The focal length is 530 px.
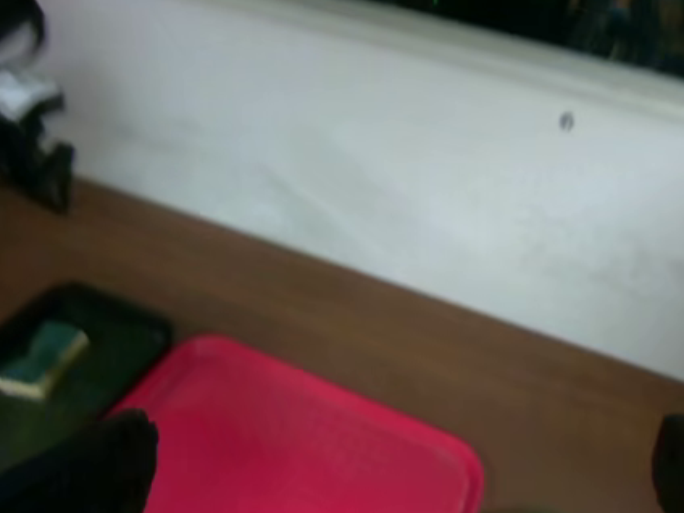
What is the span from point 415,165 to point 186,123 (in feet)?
1.202

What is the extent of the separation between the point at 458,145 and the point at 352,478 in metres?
0.419

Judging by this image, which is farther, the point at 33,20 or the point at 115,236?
the point at 115,236

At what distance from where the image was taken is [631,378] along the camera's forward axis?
0.724 metres

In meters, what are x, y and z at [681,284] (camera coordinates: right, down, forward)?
(0.443, 0.037, 0.635)

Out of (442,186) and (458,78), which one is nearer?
(458,78)

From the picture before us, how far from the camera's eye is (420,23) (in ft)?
2.032

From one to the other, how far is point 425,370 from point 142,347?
37.2 centimetres

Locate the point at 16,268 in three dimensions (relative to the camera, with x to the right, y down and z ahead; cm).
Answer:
(-46.5, 1.7, 81.1)

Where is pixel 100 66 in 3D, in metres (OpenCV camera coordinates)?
(-0.363, -0.289, 0.833)

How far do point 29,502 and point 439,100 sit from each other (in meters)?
0.624

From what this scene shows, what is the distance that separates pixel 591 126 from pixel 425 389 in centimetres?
39.0

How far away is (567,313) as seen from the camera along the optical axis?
737 mm

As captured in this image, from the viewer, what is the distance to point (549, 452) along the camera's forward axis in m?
0.630

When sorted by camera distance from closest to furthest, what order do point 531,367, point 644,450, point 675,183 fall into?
point 675,183 → point 644,450 → point 531,367

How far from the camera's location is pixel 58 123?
94.4 centimetres

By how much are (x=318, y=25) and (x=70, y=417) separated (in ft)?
1.782

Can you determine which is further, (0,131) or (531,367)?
(531,367)

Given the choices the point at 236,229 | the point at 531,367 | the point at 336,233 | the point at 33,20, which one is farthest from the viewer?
the point at 236,229

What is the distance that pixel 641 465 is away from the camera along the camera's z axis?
0.621 m

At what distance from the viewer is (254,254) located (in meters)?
0.875

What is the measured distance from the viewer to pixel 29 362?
2.150 ft

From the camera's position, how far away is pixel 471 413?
66.7 cm
